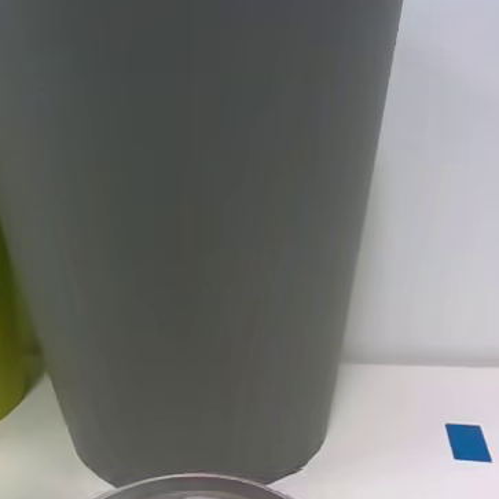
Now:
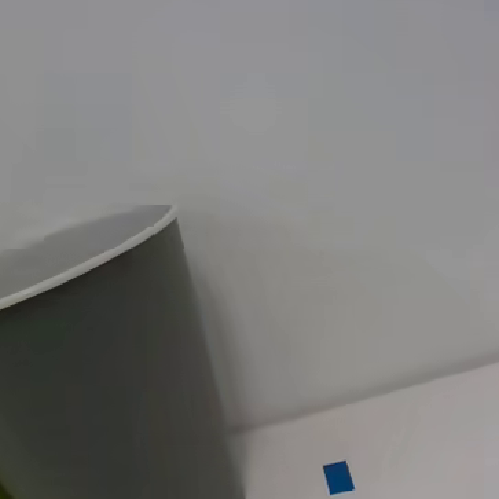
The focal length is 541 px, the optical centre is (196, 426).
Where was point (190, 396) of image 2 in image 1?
[331, 231]
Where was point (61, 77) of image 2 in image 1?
out of view
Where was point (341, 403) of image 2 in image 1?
[474, 366]
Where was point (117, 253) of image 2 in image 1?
out of view
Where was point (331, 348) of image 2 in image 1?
[493, 287]
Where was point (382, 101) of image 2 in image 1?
out of view
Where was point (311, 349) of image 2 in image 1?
[465, 280]
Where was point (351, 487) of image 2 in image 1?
[486, 458]
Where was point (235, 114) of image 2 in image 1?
out of view
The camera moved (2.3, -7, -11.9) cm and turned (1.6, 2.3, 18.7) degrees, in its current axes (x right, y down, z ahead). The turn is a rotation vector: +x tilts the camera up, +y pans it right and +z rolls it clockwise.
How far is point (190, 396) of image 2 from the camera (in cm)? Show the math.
Same point in image 1: (331, 231)
Lens distortion: small
Without the rotation = (331, 231) rotated by (-1.6, -2.3, -18.7) degrees = (241, 220)
Parallax in y = 220 − 396 = -176 px
Pixels from centre = 220 − 426 = -206 px
Depth = (focal length × move down − pixels from centre × move ahead) / parallax = (541 × (-7) − (-206) × (-11.9)) / (-176) = (-3787 − 2451.4) / (-176) = -6238.4 / (-176) = 35.4 cm
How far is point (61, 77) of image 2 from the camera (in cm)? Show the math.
Same point in image 1: out of view, so can't triangulate
Depth ≈ 37.8 cm
